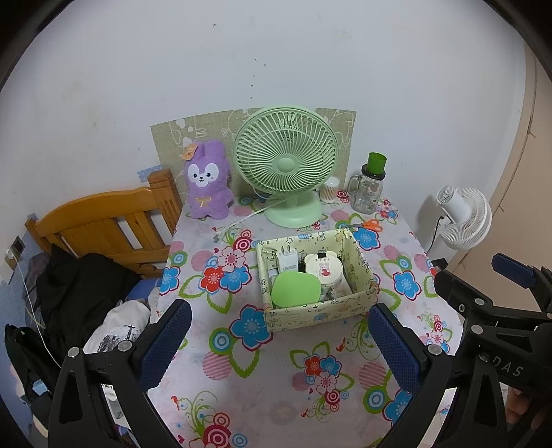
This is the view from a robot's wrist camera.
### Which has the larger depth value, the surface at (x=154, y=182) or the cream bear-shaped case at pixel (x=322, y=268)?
The surface at (x=154, y=182), it's more distant.

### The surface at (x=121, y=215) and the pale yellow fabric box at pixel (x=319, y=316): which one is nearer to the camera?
The pale yellow fabric box at pixel (x=319, y=316) is nearer the lens.

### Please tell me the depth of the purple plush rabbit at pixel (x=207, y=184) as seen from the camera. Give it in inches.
About 21.0 in from the camera.

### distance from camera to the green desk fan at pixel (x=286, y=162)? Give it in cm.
Looks like 38.7 cm.

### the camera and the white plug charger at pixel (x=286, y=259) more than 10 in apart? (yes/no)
yes

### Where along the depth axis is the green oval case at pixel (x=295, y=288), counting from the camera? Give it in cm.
37.8 cm or so.

